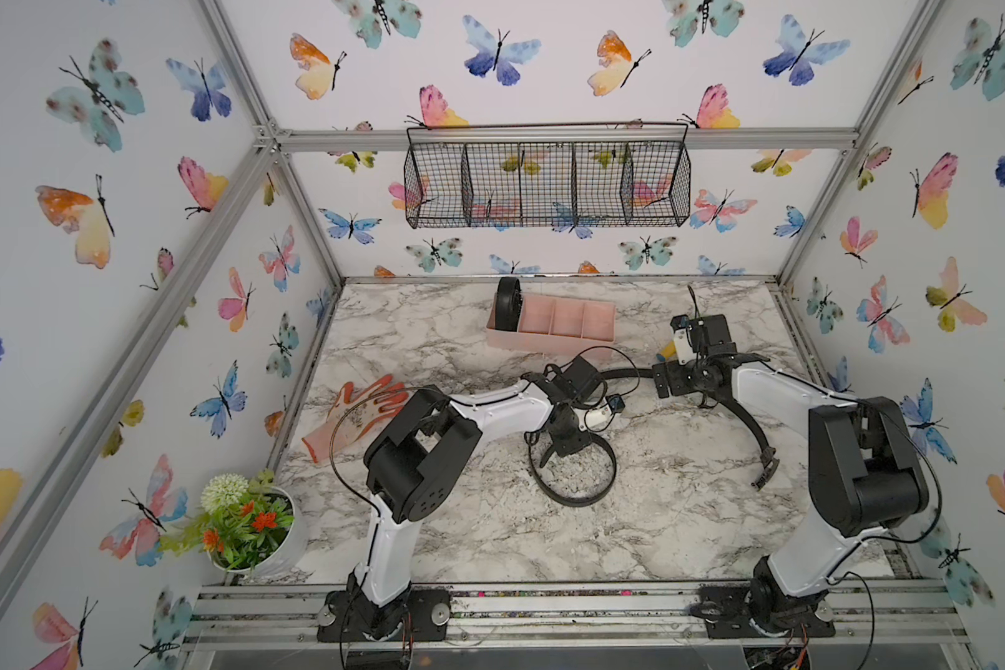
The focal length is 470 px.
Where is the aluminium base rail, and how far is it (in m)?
(632, 613), 0.766 m
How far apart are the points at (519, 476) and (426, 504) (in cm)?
41.0
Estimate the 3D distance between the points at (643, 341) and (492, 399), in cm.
59.1
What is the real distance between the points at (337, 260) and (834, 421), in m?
1.14
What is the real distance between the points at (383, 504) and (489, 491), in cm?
36.6
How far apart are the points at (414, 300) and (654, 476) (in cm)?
70.5
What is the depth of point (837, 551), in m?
0.54
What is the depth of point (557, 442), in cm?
85.6
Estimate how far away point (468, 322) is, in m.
1.14
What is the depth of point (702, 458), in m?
0.93
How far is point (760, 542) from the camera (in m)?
0.83
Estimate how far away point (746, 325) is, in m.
1.14
